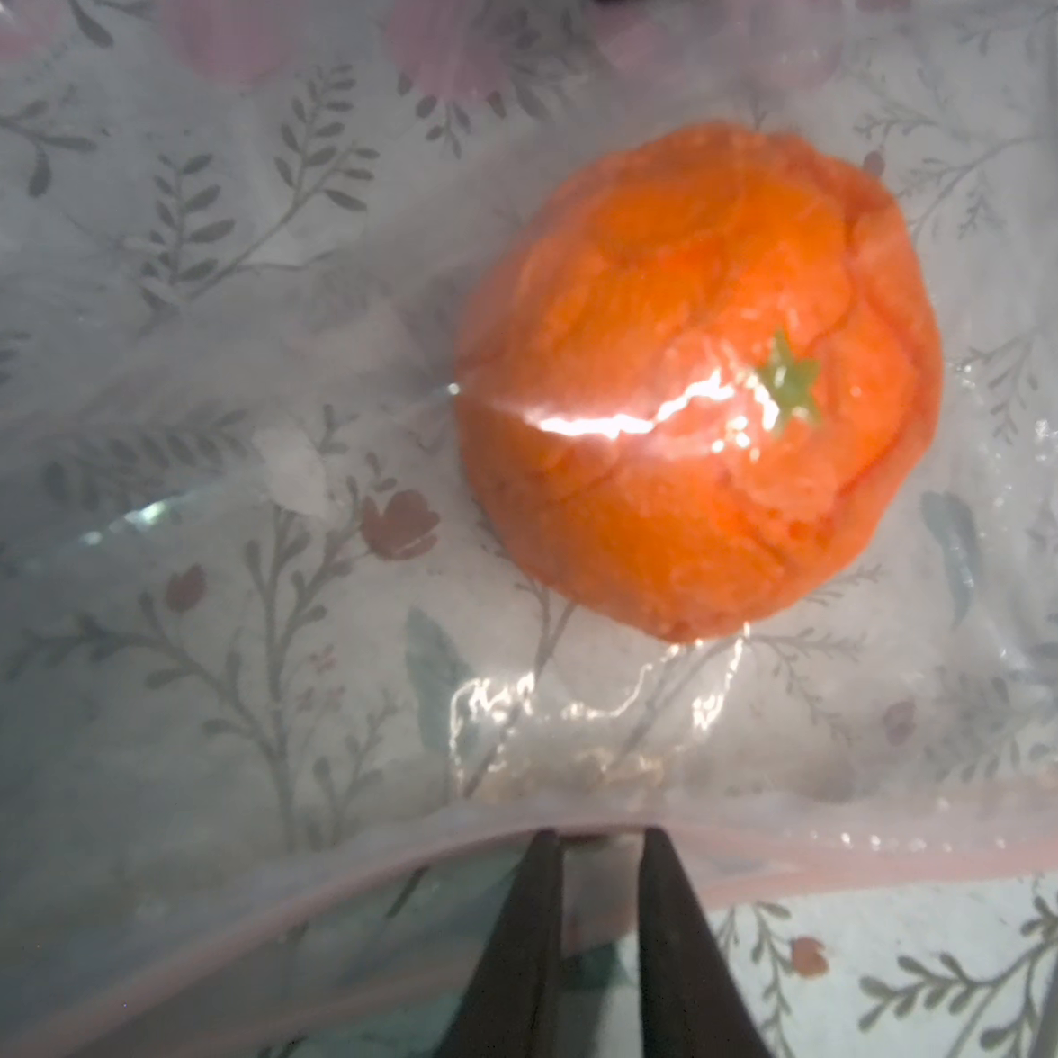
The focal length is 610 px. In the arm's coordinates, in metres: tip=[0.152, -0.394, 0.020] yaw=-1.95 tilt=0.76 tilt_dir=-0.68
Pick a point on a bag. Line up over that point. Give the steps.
Bag: at (106, 446)
Where the gripper would land: (587, 850)
Gap right in the picture ≈ -0.077 m
Gap up in the picture ≈ 0.059 m
Picture right, in the arm's axes = (cos(yaw), sin(yaw)) = (cos(-1.95), sin(-1.95)) = (-0.370, -0.929)
Picture up, in the arm's axes = (-sin(yaw), cos(yaw)) = (0.929, -0.370)
Move = gap right × picture right + gap up × picture up = -0.077 × (-0.370, -0.929) + 0.059 × (0.929, -0.370) = (0.083, 0.050) m
Goal = tip + move = (0.152, -0.394) + (0.083, 0.050) = (0.235, -0.344) m
Length of the move = √(0.083² + 0.050²) = 0.097 m
Lined up already (within 0.02 m)? 0.097 ≥ 0.02, so no
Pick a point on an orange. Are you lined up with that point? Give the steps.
Orange: at (694, 380)
Where the gripper would land: (587, 850)
Gap right in the picture ≈ 0.003 m
Gap up in the picture ≈ 0.060 m
Picture right, in the arm's axes = (cos(yaw), sin(yaw)) = (cos(-1.95), sin(-1.95)) = (-0.370, -0.929)
Picture up, in the arm's axes = (-sin(yaw), cos(yaw)) = (0.929, -0.370)
Move = gap right × picture right + gap up × picture up = 0.003 × (-0.370, -0.929) + 0.060 × (0.929, -0.370) = (0.055, -0.025) m
Goal = tip + move = (0.152, -0.394) + (0.055, -0.025) = (0.207, -0.419) m
Length of the move = √(0.055² + (-0.025)²) = 0.060 m
Lined up (within 0.02 m)? 0.060 ≥ 0.02, so no
